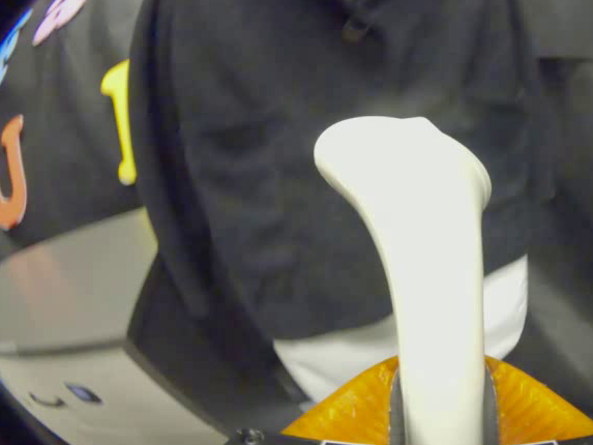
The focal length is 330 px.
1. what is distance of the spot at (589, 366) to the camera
49.5 centimetres.
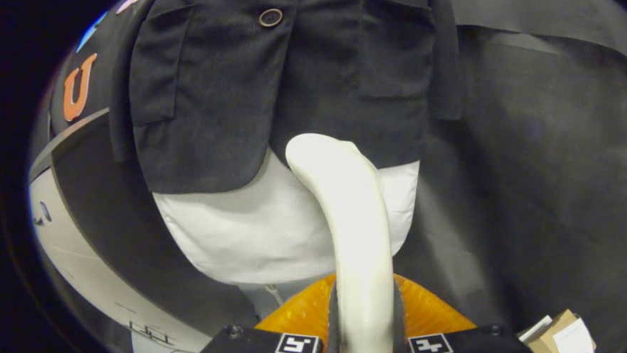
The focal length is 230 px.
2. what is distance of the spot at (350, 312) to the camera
9.1 centimetres.
